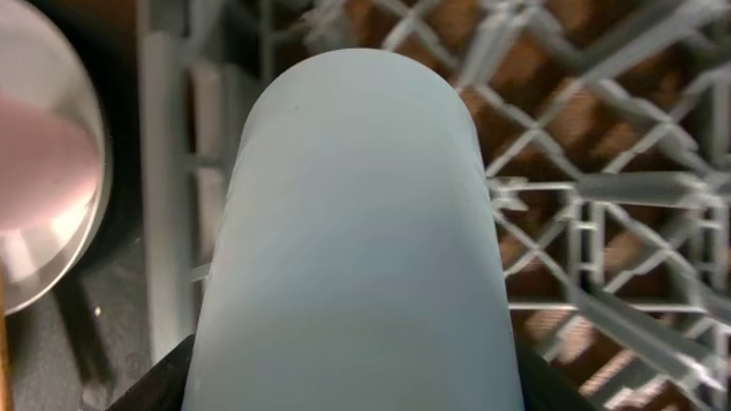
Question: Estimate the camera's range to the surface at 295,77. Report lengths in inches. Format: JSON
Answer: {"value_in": 3.7}

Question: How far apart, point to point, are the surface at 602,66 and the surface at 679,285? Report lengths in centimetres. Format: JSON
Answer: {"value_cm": 10.4}

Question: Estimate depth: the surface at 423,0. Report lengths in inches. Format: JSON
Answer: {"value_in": 8.3}

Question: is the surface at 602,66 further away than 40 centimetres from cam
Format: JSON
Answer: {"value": false}

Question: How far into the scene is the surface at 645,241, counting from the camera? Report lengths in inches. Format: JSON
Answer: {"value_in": 7.8}

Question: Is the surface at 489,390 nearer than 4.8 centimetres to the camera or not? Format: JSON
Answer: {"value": false}

